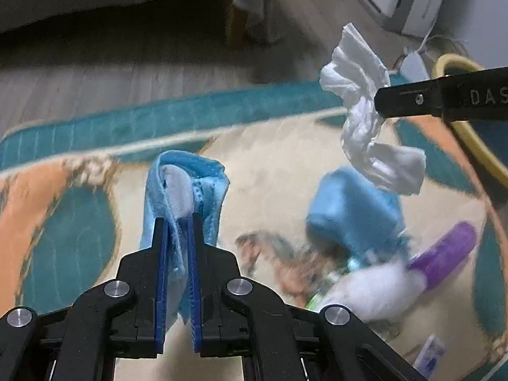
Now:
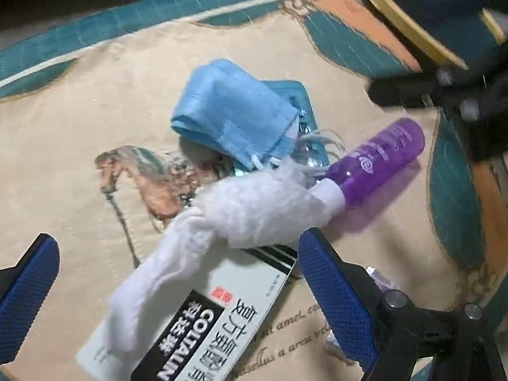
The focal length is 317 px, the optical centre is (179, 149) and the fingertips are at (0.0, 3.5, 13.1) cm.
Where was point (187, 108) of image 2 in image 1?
[327, 210]
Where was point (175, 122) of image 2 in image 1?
[311, 218]
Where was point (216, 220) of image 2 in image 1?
[354, 302]
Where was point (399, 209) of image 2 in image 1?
[454, 291]
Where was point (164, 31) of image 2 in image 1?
[290, 125]
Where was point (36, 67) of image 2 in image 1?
[172, 138]
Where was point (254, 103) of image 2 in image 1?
[374, 210]
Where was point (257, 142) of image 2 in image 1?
[370, 240]
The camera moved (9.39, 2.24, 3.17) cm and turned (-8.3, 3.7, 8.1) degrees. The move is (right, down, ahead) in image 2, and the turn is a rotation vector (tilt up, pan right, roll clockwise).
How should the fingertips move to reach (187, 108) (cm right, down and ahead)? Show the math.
In image 1: (327, 210)
Lens distortion: too large to triangulate
Depth by eye ≈ 18.6 cm
Right of the camera = (x − centre x) × depth ÷ focal length = (187 − 179) × 18.6 ÷ 317 = 0.5 cm
Down from the camera = (y − centre y) × depth ÷ focal length = (108 − 149) × 18.6 ÷ 317 = -2.4 cm
Offset = (right, down, depth) − fingertips = (0.5, -2.4, 18.6) − (0.0, 3.5, 13.1) = (0.5, -5.9, 5.5) cm
Would closing now pinch that exact spot? no
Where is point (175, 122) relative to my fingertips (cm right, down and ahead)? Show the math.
In image 1: (311, 218)
Lens distortion: too large to triangulate
Depth by eye ≈ 19.3 cm
Right of the camera = (x − centre x) × depth ÷ focal length = (175 − 179) × 19.3 ÷ 317 = -0.2 cm
Down from the camera = (y − centre y) × depth ÷ focal length = (122 − 149) × 19.3 ÷ 317 = -1.6 cm
Offset = (right, down, depth) − fingertips = (-0.2, -1.6, 19.3) − (0.0, 3.5, 13.1) = (-0.2, -5.1, 6.2) cm
Would closing now pinch that exact spot? no
